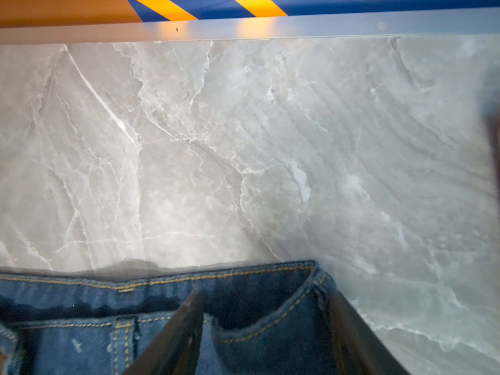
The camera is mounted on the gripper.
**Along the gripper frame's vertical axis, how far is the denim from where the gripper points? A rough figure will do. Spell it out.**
down four centimetres

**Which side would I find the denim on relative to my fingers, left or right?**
left

